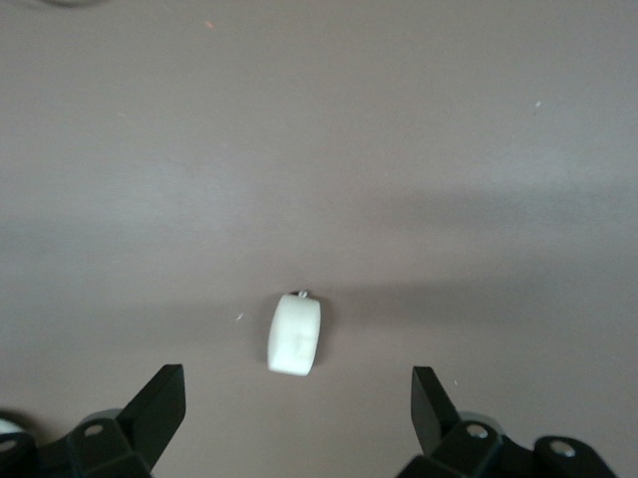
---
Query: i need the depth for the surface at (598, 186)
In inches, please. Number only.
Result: 12.4
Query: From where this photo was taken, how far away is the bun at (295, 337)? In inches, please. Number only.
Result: 11.9
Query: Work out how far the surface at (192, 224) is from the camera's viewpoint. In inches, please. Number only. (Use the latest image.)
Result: 12.8
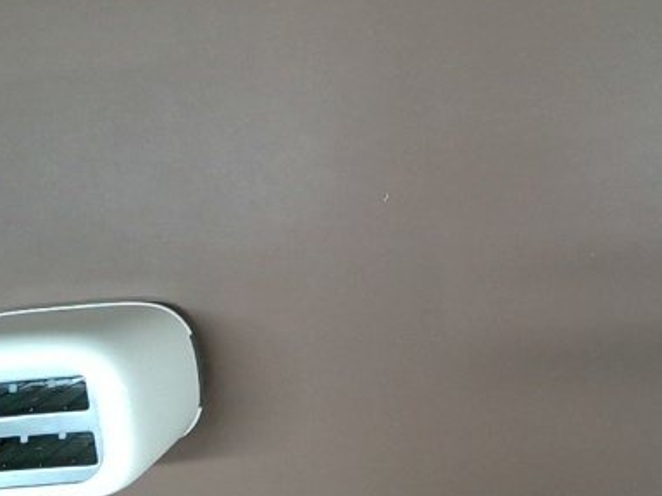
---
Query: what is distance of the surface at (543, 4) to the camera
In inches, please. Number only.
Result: 23.0
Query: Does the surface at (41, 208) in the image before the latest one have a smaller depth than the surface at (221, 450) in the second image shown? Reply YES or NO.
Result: YES.
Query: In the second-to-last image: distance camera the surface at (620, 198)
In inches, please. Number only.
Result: 12.4
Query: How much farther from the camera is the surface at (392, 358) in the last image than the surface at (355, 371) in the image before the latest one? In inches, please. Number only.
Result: 11.1
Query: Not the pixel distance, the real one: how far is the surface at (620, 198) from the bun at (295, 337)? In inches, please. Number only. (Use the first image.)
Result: 11.4
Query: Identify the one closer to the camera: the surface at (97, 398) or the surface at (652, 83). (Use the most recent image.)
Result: surface at (97, 398)
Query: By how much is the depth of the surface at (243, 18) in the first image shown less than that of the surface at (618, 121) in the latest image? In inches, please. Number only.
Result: 10.8
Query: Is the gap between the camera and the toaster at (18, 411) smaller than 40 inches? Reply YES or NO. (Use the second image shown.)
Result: YES.
